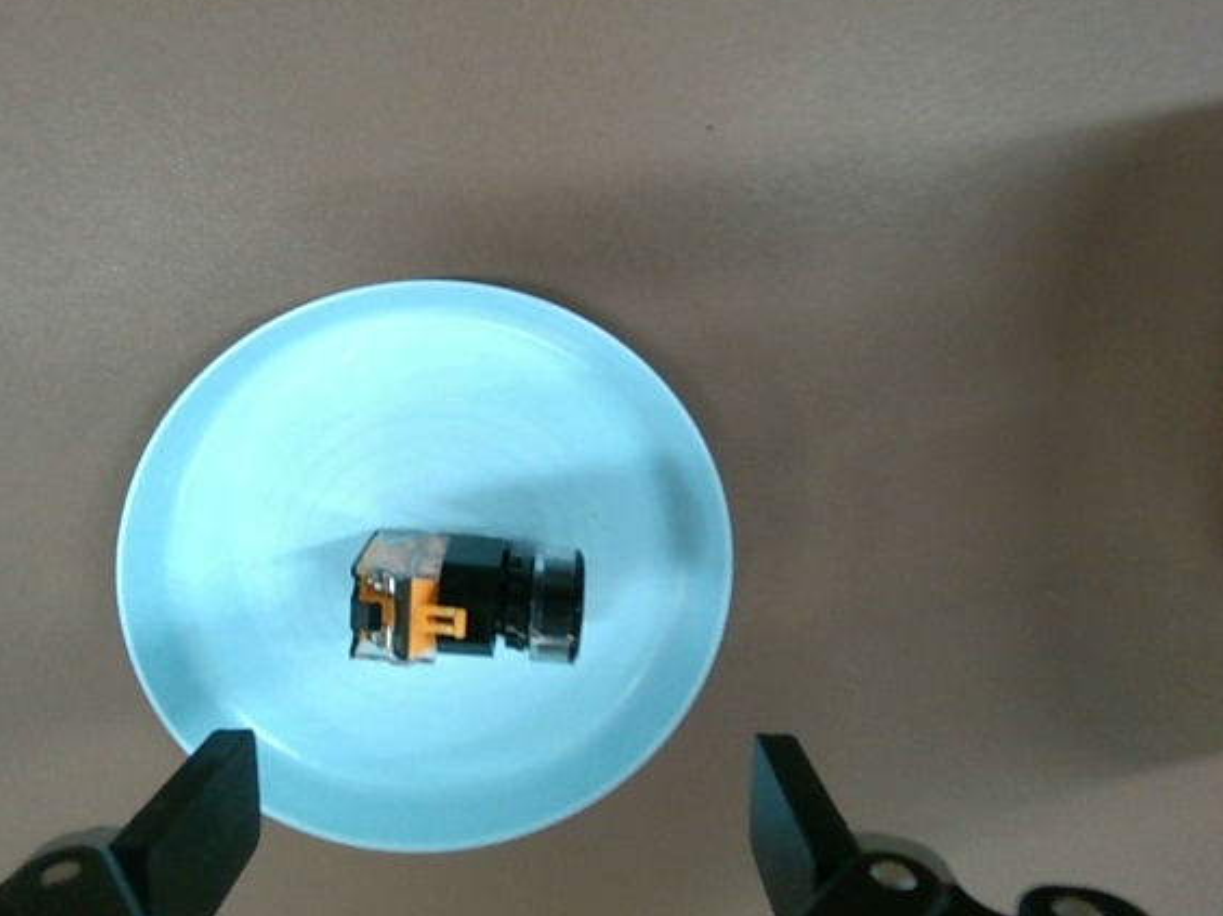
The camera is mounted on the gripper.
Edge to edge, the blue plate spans nineteen centimetres.
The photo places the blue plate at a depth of twenty-six centimetres.
